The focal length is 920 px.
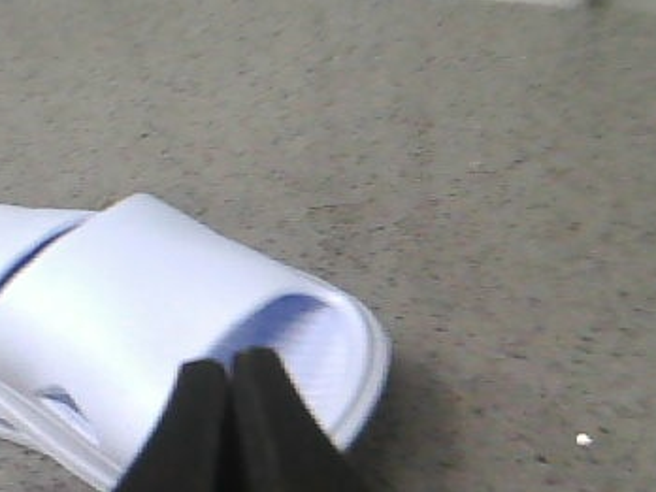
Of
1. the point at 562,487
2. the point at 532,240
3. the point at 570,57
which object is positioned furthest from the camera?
the point at 570,57

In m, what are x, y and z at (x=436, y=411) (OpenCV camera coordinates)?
(0.040, 0.061, 0.358)

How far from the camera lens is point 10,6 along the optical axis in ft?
2.079

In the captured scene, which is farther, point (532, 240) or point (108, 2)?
point (108, 2)

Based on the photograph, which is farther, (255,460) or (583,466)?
(583,466)

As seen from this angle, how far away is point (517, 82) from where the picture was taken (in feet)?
1.592

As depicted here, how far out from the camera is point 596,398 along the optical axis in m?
0.354

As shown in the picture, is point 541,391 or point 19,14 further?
point 19,14

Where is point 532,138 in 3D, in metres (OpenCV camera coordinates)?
(0.098, -0.052, 0.454)

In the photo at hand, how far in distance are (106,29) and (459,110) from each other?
0.252m

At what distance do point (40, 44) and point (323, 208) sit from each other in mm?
267

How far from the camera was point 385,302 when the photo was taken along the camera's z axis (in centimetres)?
39.7

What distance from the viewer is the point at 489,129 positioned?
465 millimetres

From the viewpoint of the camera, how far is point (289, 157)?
0.473 metres

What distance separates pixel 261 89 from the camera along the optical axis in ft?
1.697

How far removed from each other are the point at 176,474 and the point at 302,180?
378 mm

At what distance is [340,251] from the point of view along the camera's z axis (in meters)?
0.422

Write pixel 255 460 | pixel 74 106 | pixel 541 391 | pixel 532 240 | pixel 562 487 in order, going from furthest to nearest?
1. pixel 74 106
2. pixel 532 240
3. pixel 541 391
4. pixel 562 487
5. pixel 255 460

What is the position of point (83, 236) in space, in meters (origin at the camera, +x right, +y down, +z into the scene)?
(-0.083, -0.003, 0.307)

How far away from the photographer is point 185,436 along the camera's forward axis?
0.092 metres

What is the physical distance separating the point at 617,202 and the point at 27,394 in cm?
26.1

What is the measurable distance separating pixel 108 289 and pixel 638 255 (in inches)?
8.73

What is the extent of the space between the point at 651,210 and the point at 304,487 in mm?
358
